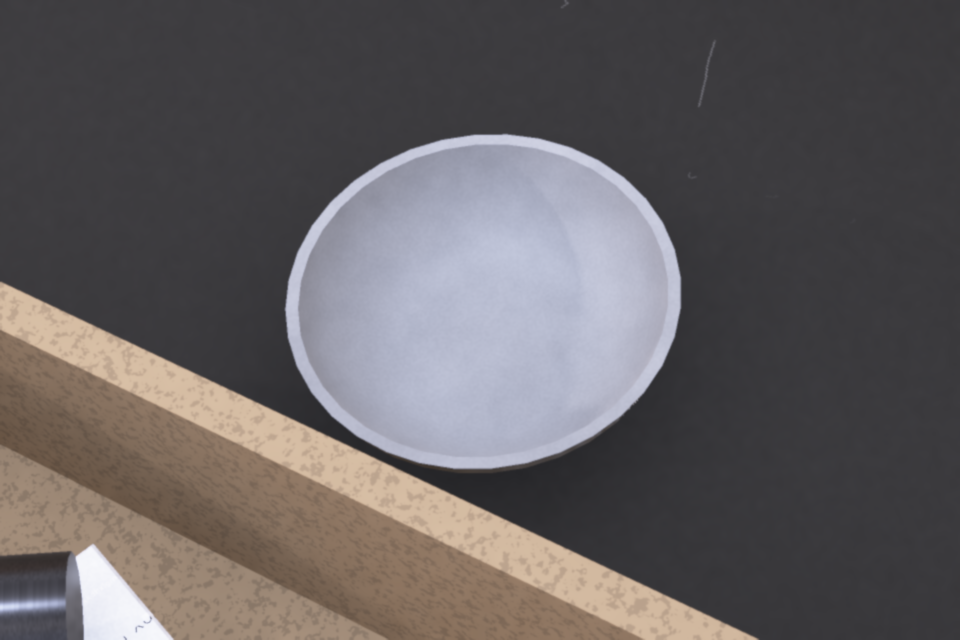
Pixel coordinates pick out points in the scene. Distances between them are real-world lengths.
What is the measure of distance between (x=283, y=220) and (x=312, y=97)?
41 millimetres

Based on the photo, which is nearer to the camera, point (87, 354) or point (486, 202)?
point (87, 354)

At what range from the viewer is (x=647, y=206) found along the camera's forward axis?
525mm

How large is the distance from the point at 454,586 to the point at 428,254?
0.413ft

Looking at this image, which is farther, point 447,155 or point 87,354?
point 447,155

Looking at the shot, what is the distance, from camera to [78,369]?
1.503 ft

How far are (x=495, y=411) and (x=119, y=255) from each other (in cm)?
11.3

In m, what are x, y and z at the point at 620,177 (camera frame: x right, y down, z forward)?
(0.035, -0.035, 0.531)

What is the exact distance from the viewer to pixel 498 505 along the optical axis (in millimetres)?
515

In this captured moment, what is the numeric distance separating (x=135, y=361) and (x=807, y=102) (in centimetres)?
20.8

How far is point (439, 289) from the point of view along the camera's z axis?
1.787 feet

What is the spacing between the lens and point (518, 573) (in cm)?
42.3

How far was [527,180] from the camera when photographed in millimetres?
544

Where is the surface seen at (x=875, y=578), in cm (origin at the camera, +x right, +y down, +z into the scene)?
(9.1, 6.0, 49.7)

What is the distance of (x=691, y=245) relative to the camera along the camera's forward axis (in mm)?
550

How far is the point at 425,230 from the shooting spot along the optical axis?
547 millimetres

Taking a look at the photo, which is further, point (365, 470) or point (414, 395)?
point (414, 395)

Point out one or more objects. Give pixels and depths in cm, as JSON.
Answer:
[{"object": "bowl", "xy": [483, 303], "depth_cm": 54.1}]
